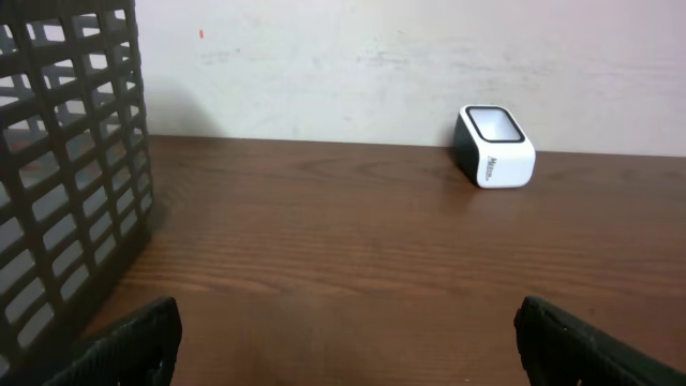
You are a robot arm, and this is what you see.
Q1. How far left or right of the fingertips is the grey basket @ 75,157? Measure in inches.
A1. About 7.3 in left, I think.

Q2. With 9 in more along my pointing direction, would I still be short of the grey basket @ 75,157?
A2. no

